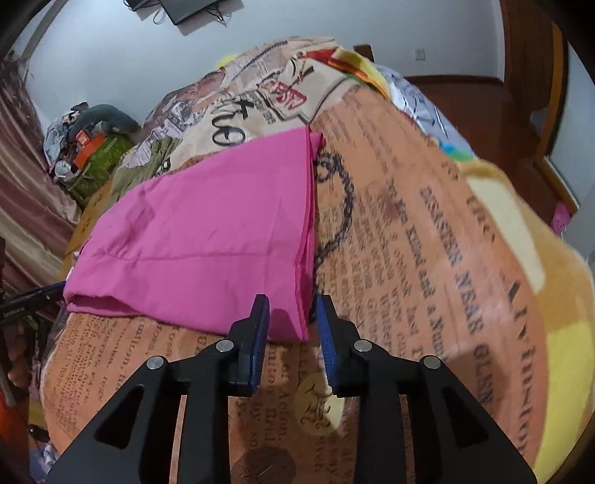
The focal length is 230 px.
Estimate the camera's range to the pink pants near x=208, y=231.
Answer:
17.9 centimeters
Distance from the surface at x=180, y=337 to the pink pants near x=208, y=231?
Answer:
8.8 centimeters
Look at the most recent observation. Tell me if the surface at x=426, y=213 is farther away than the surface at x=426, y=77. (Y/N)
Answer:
N
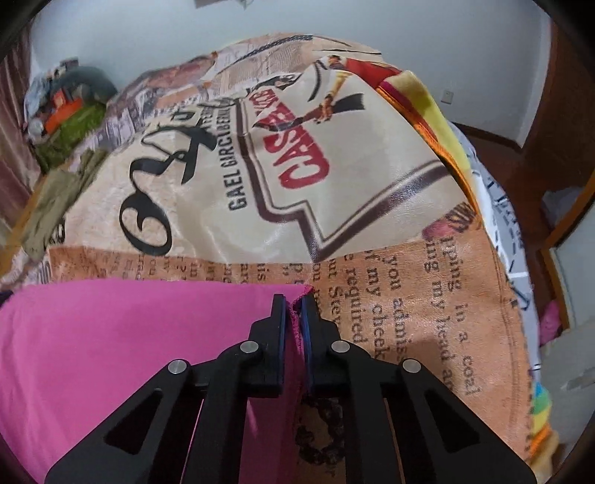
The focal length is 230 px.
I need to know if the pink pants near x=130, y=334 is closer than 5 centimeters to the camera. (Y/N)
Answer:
N
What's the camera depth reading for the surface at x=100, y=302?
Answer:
9.2 centimeters
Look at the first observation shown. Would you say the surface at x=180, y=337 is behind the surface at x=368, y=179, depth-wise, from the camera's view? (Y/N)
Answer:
N
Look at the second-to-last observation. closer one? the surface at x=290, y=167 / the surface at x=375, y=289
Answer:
the surface at x=375, y=289
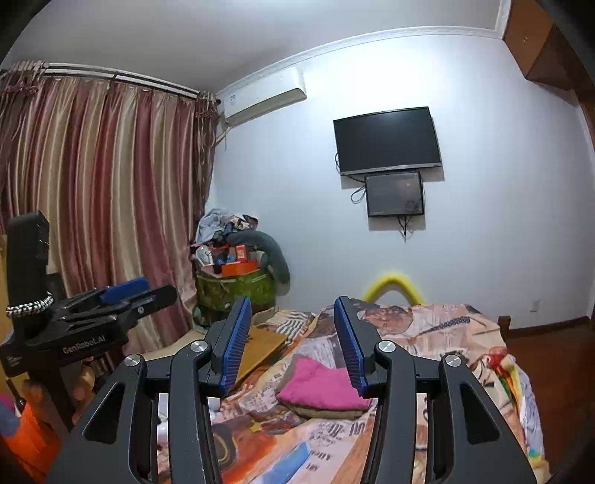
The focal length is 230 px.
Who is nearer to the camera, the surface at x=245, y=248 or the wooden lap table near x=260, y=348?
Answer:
the wooden lap table near x=260, y=348
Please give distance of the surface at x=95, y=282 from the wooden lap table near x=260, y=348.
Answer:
128.2 centimeters
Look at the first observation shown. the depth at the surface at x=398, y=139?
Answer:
18.9 centimeters
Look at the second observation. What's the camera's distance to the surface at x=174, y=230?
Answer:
13.8 centimeters
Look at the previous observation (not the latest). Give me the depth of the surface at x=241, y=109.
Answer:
21.7 centimeters
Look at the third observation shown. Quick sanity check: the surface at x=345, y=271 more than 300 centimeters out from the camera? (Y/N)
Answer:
N
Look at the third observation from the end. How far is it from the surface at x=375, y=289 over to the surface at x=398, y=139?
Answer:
14.7 centimeters
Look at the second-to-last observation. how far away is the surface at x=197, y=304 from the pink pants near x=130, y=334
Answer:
3.9 centimeters
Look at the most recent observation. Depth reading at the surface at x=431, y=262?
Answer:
139.7 centimeters
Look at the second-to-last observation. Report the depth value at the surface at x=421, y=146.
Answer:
11.2 centimeters
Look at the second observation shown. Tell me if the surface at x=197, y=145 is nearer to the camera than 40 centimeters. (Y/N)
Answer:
Y
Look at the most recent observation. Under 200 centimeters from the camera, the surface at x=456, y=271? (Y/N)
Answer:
Y
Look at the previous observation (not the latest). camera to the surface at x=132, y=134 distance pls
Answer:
37.1 centimeters
